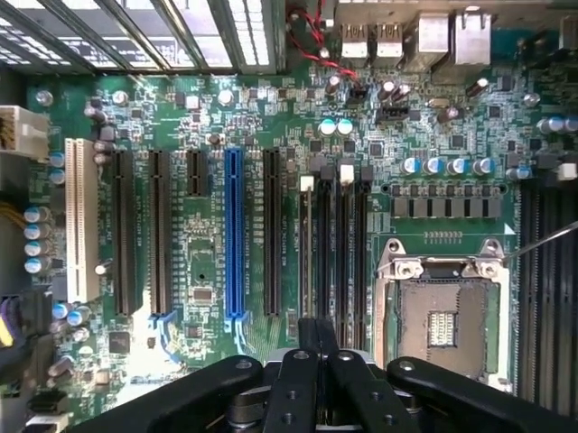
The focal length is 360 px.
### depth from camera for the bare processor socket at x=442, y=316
0.199 m from the camera.

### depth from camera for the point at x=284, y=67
0.191 m from the camera.

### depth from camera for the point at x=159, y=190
0.195 m from the camera.

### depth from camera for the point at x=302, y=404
0.080 m from the camera.

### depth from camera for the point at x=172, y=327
0.200 m from the camera.

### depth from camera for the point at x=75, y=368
0.200 m from the camera.

